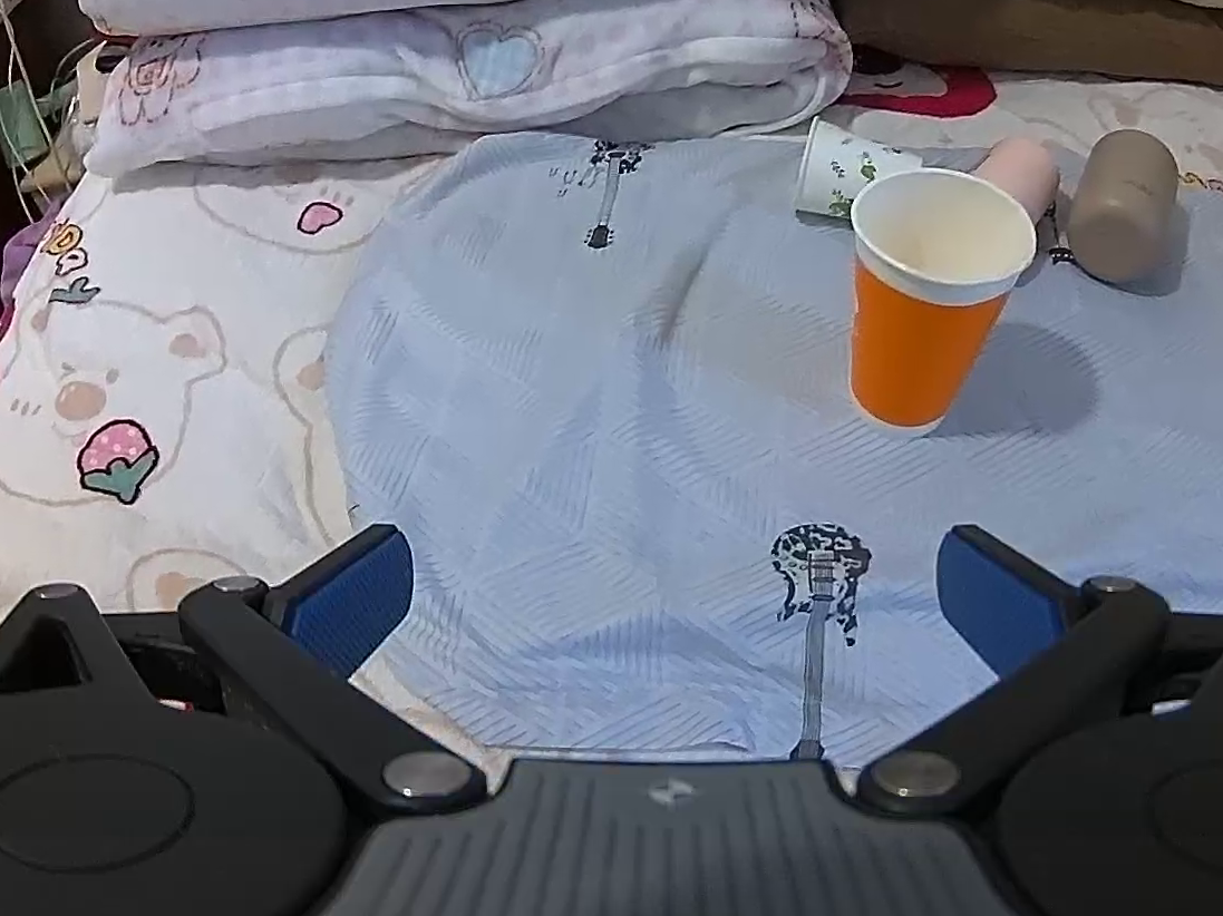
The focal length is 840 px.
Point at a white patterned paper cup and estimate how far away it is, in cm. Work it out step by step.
Pixel: (841, 165)
Edges: (840, 221), (867, 141)
Apparent span = √((867 - 840)² + (221 - 141)²) = 84 px
True span ≈ 5.8 cm
Distance = focal length · true span / apparent span = 840 · 5.8 / 84 = 58.0 cm
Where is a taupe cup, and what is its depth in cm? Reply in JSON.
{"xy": [1122, 202], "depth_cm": 48.6}
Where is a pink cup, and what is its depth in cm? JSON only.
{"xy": [1025, 168], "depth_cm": 52.7}
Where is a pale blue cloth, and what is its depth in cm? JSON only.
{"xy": [612, 408], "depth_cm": 46.8}
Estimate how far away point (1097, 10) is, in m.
0.680
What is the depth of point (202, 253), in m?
0.579
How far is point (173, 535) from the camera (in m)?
0.418
